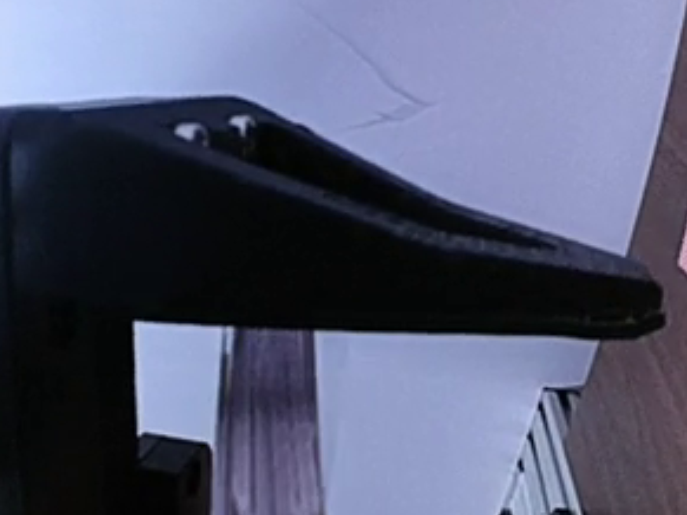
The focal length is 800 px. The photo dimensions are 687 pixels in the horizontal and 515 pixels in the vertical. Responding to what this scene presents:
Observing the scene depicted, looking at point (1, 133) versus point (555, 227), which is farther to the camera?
point (555, 227)

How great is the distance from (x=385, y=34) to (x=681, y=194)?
210 mm

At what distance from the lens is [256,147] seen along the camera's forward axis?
12.3cm

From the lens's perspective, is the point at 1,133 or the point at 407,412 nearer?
the point at 1,133

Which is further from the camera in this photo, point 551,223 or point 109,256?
point 551,223

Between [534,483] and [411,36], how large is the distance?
0.348m

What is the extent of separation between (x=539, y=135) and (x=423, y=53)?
0.095 metres

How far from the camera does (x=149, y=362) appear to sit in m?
0.631

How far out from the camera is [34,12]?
1.636 feet

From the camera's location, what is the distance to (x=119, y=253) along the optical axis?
3.24 inches

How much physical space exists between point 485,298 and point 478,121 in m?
0.445

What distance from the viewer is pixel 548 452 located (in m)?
0.583

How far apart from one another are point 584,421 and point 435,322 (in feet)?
1.530

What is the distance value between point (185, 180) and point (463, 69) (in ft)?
1.473

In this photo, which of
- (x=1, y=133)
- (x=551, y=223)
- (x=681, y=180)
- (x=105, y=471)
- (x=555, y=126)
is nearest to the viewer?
(x=1, y=133)

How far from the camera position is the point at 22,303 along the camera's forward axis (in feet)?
0.277

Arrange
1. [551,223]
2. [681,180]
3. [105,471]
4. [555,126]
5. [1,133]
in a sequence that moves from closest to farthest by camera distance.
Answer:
[1,133], [105,471], [681,180], [555,126], [551,223]

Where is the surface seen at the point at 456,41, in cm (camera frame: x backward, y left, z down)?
(-49.8, -7.4, -13.7)

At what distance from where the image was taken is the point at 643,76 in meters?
0.491

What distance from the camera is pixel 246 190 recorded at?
0.083 metres

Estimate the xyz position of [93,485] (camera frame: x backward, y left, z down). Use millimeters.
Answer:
(-108, 35, 33)

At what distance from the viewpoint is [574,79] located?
497 millimetres

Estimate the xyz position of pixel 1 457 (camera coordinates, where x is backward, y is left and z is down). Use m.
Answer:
(-0.091, 0.042, 0.025)
